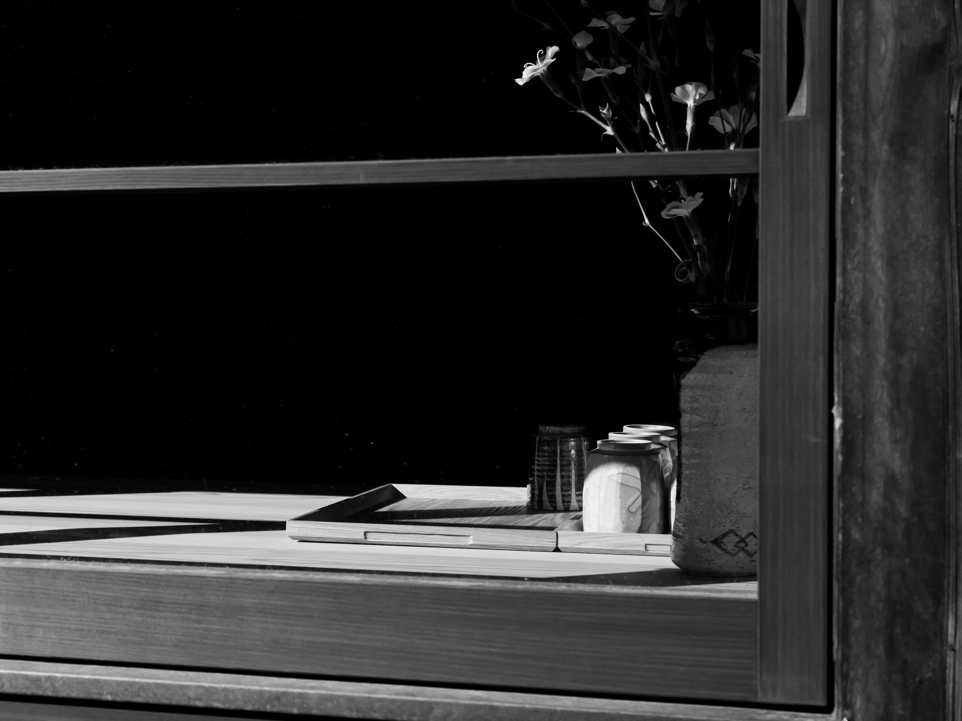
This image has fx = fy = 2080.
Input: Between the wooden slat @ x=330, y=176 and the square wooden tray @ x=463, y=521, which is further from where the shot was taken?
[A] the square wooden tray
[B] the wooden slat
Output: A
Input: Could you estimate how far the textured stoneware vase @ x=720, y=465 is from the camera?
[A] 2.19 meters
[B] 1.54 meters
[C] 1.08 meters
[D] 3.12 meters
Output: B
